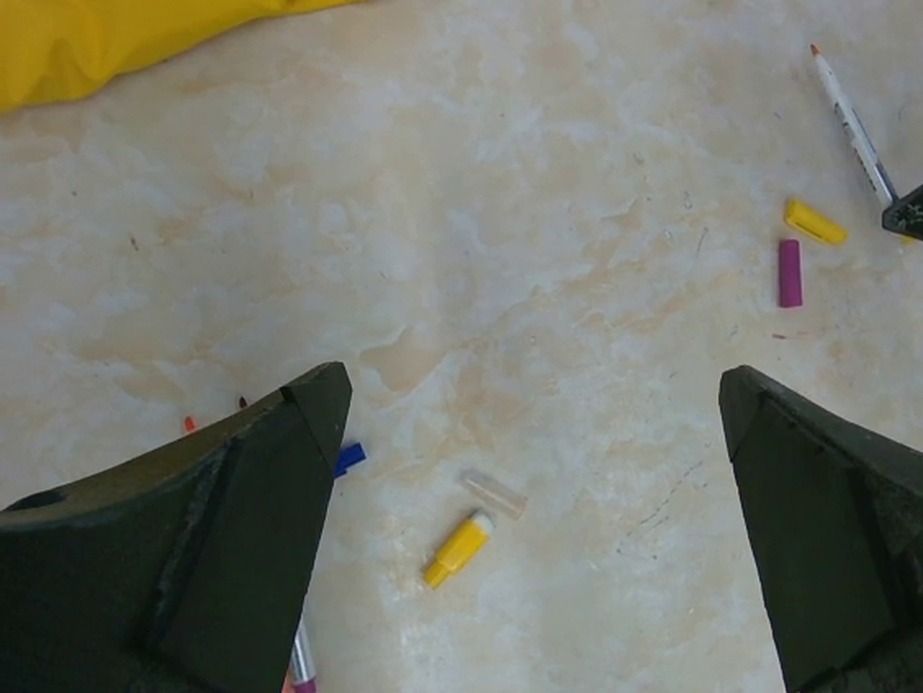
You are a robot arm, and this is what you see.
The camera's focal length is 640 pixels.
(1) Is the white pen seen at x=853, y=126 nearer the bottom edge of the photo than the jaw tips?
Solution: no
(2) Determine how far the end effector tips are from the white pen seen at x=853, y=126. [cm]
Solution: 36.3
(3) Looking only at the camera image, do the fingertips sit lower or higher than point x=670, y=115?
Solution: lower
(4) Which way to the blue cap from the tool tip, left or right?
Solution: left
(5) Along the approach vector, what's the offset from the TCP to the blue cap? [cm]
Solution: 5.4
